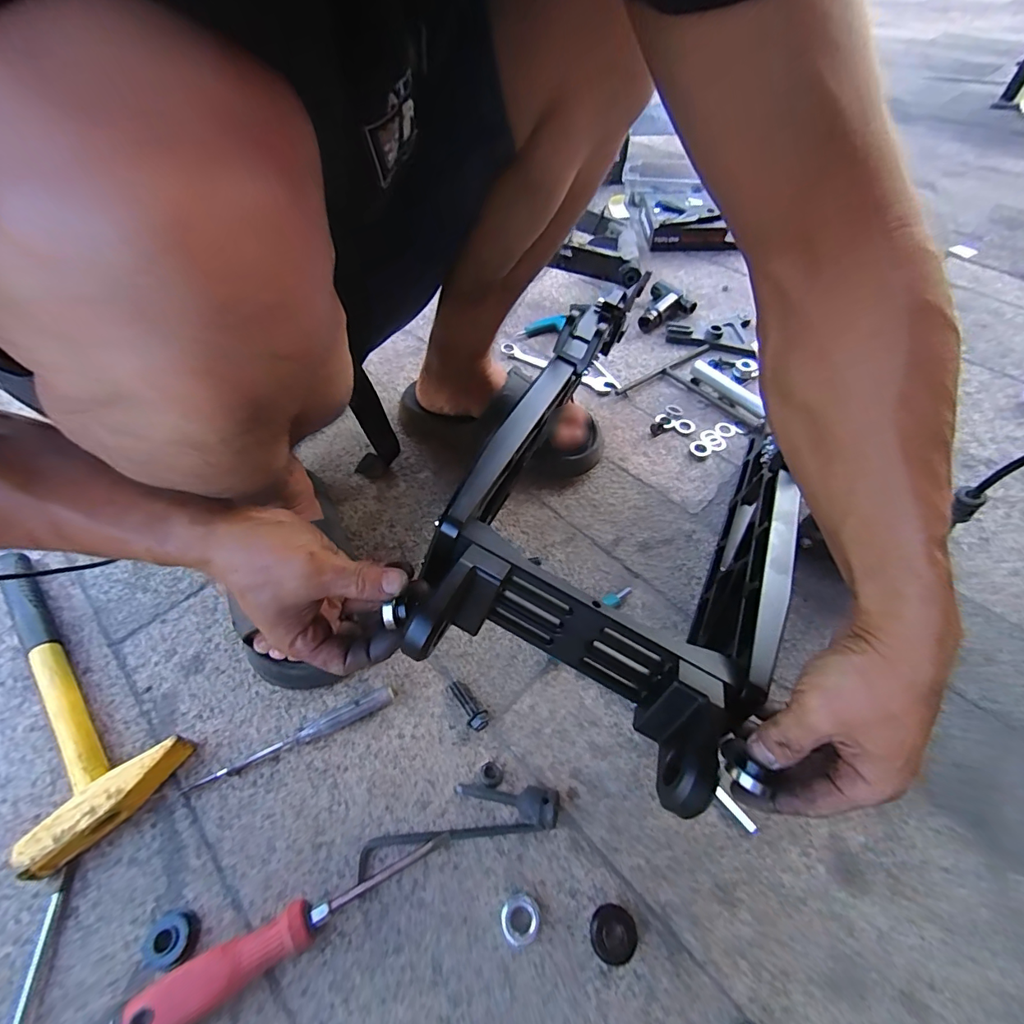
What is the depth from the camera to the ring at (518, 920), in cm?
31.9
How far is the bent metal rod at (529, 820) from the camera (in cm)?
34.7
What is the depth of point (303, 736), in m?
0.379
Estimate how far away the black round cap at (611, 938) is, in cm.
31.6
